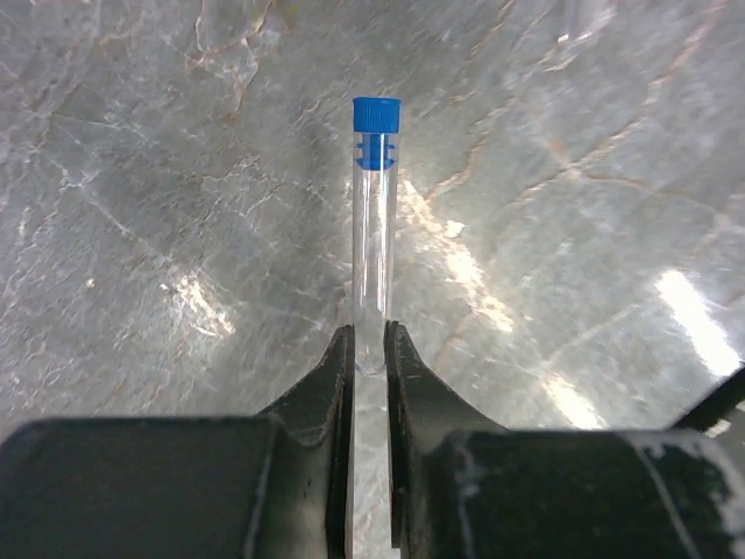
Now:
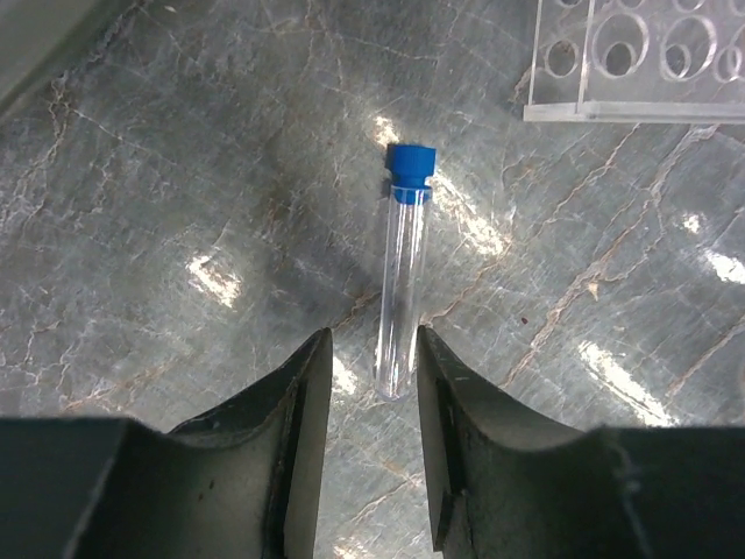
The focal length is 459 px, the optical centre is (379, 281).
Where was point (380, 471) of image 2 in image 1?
[544, 150]
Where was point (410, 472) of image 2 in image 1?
[571, 159]
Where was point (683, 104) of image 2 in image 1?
out of view
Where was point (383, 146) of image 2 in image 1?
out of view
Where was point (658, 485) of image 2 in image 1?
on the gripper
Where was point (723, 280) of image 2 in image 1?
out of view
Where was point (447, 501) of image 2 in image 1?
on the gripper
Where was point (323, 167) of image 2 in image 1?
out of view
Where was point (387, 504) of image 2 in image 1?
[544, 195]
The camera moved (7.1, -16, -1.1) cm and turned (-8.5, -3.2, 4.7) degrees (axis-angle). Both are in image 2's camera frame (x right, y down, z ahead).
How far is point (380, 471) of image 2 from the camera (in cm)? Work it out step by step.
Same point in image 1: (544, 150)
Lens distortion: small
With the camera's turn undone = (544, 150) rotated by (8.5, 3.2, -4.7) degrees = (569, 53)
Parallax in y = 53 - 471 = -418 px
Pixels from centre = 53 - 281 = -228 px
Depth = (focal length * move down - pixels from centre * move ahead) / parallax = (459 * (-16) - (-228) * (-1.1)) / (-418) = (-7344 - 250.8) / (-418) = -7594.8 / (-418) = 18.2 cm
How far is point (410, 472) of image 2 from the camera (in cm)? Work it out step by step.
Same point in image 1: (571, 159)
Lens distortion: small
With the camera's turn undone = (571, 159) rotated by (8.5, 3.2, -4.7) degrees = (599, 60)
Parallax in y = 60 - 472 = -412 px
Pixels from centre = 60 - 281 = -221 px
Depth = (focal length * move down - pixels from centre * move ahead) / parallax = (459 * (-16) - (-221) * (-1.1)) / (-412) = (-7344 - 243.1) / (-412) = -7587.1 / (-412) = 18.4 cm
